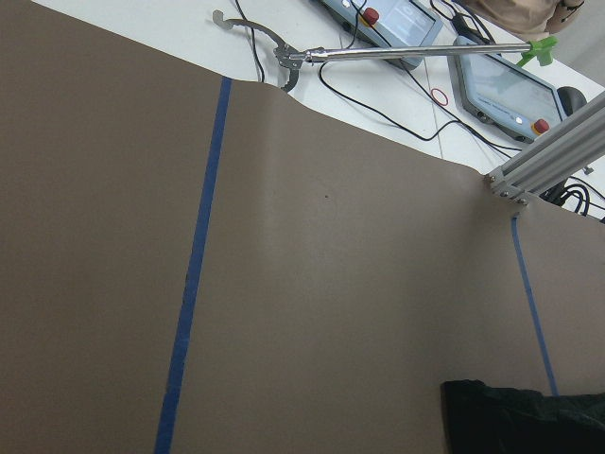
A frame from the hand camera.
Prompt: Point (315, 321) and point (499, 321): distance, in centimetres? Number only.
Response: 23.0

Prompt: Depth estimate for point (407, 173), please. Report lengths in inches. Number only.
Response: 20.9

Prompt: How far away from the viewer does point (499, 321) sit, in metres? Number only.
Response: 0.483

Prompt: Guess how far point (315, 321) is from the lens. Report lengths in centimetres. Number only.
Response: 38.1

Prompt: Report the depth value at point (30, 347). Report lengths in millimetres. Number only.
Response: 279

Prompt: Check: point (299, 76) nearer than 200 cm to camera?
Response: yep

